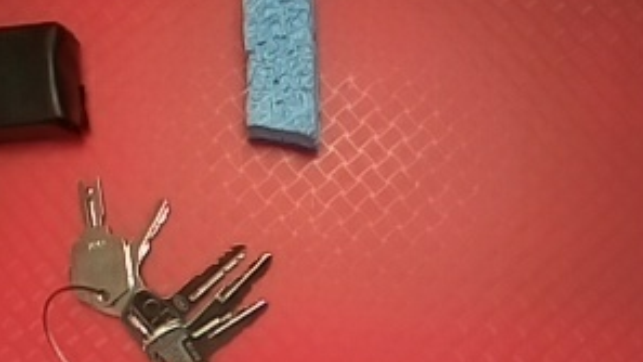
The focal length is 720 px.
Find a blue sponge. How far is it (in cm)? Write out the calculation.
Position in the image: (282, 55)
Edge pixels: (246, 57), (317, 55)
Apparent size = sqrt((317 - 246)^2 + (57 - 55)^2) = 71 px
Actual size: about 3.0 cm
Distance = focal length * actual size / apparent size = 720 * 3.0 / 71 = 30.4 cm
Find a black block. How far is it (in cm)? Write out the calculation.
Position in the image: (20, 83)
Edge pixels: (12, 27), (23, 139)
Apparent size = sqrt((23 - 12)^2 + (139 - 27)^2) = 113 px
Actual size: about 4.7 cm
Distance = focal length * actual size / apparent size = 720 * 4.7 / 113 = 29.9 cm
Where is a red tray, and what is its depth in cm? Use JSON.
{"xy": [633, 163], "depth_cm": 30.4}
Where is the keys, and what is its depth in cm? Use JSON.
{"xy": [152, 302], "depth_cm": 30.0}
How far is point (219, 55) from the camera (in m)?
0.310
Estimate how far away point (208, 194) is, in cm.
30.6
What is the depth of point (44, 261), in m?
0.307
